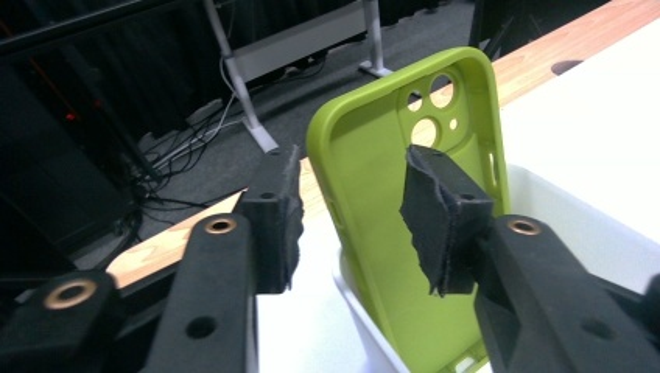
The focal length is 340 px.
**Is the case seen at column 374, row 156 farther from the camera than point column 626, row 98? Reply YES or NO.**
NO

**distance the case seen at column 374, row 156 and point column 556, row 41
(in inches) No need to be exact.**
Around 19 in.

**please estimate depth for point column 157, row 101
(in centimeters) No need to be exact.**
171 cm, roughly.

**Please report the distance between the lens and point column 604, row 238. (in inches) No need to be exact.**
5 in or so.

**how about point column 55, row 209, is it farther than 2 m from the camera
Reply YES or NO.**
NO

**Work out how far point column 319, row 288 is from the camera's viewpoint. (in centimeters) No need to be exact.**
23 cm, roughly.

